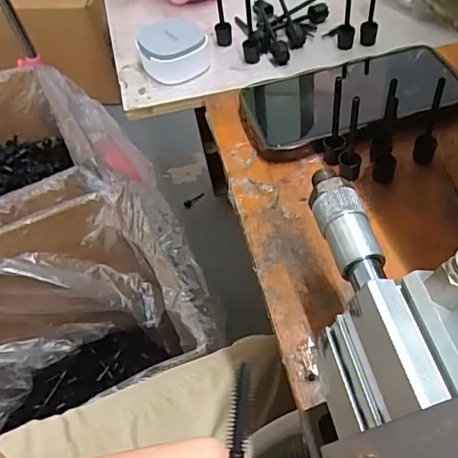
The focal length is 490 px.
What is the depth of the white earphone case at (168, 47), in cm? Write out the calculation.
Opposite edges: (138, 51), (210, 51)
Real size ≈ 6.1 cm
Size in pixels = 210 - 138 = 72 px
Depth = focal length · real size / size in pixels = 490 · 6.1 / 72 = 41.5 cm
